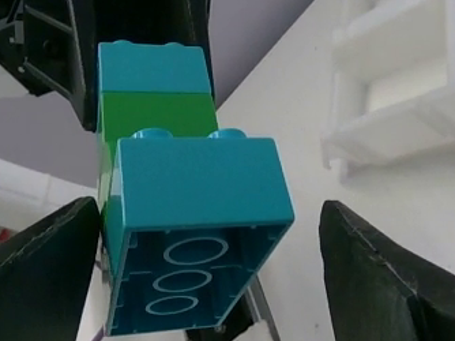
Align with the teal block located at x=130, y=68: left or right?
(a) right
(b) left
(b) left
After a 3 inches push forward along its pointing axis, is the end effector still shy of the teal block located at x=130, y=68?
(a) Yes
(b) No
(b) No
